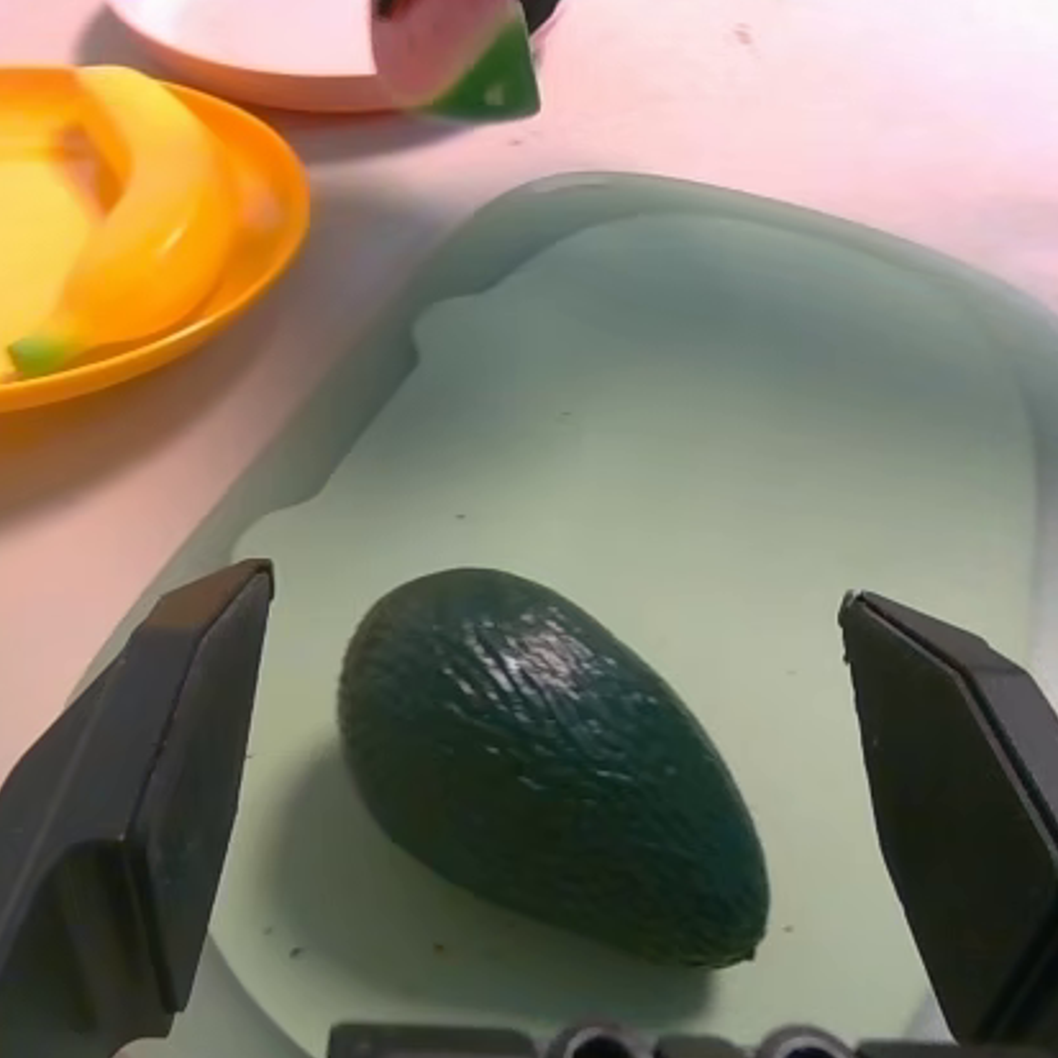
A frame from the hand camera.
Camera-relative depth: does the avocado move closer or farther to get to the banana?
farther
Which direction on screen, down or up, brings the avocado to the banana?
up
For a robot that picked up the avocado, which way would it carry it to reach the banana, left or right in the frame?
left
